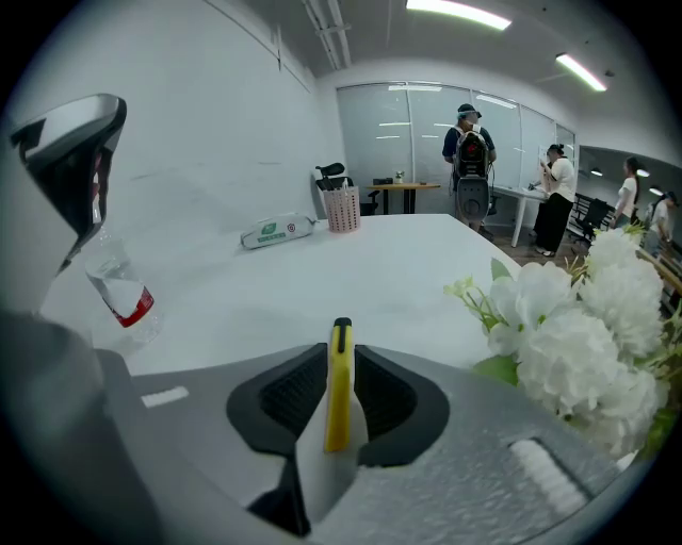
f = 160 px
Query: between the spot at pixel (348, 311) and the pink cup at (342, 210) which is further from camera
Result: pink cup at (342, 210)
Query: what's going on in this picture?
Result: A gripper holds a slim yellow and black item over a white table with a bottle, a pouch, a pink holder and white flowers, while several people stand in the room beyond.
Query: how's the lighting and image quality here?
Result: The room is brightly lit by ceiling lights, but the fisheye image is a bit soft with dark corners.
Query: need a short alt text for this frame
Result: Wrist camera view of a gripper holding a yellow-and-black item above a white table, with people in an office behind.
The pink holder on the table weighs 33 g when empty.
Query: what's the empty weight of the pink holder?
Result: It weighs 33 g when empty.
